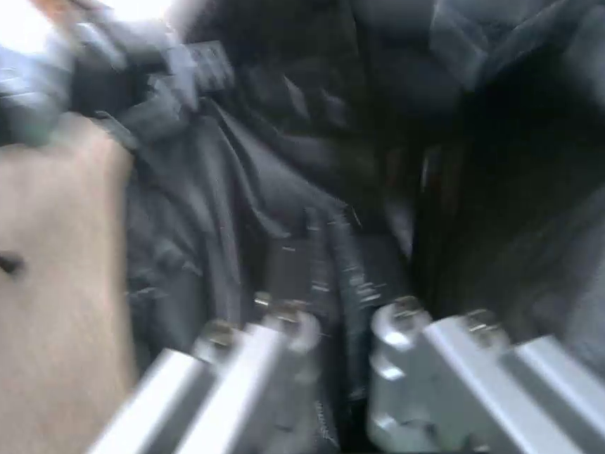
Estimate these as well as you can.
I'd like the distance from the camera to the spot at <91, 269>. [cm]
Close to 64.6cm.
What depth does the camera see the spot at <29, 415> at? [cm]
That's 52.7cm.
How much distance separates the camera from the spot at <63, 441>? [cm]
Somewhere near 50.6cm.
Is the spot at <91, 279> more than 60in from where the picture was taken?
no
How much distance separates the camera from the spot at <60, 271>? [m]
It's 0.648m away.
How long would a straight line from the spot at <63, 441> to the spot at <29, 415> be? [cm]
About 7.6cm.
